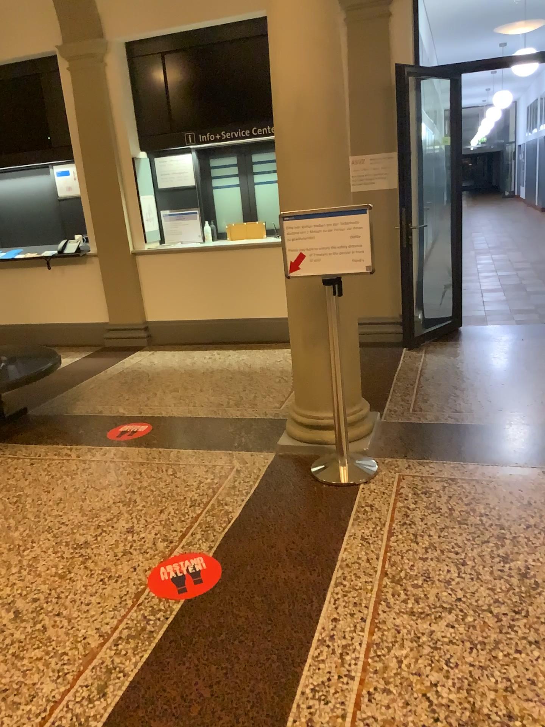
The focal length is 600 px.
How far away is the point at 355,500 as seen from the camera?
9.49ft

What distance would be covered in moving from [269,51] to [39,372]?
255 cm

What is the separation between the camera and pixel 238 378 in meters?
4.88

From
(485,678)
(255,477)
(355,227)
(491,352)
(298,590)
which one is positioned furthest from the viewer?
(491,352)

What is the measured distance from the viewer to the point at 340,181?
3100mm

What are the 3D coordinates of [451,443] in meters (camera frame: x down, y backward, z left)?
(0.49, -3.40, -1.02)

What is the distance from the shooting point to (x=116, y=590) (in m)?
2.38

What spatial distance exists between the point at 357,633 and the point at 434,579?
0.41m

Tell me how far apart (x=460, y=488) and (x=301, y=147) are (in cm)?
187

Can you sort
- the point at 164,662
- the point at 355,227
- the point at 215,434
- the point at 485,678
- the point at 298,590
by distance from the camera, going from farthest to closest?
1. the point at 215,434
2. the point at 355,227
3. the point at 298,590
4. the point at 164,662
5. the point at 485,678

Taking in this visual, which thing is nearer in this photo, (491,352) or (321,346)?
(321,346)

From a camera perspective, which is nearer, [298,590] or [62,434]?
[298,590]

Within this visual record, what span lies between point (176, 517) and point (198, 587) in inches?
23.6

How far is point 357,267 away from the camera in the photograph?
2850 mm

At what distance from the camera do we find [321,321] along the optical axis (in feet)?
10.7

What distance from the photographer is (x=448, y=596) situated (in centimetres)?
217

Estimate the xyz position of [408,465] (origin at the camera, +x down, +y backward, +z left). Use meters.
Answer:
(0.58, -3.18, -0.72)

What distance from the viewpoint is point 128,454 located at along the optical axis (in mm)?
3666

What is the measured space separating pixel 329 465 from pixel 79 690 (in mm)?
1640

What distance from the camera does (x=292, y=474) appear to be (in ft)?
10.5

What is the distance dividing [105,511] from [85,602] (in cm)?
71

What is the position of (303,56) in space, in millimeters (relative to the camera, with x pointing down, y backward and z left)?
(-1470, -2969, -160)

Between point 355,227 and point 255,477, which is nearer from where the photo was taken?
point 355,227
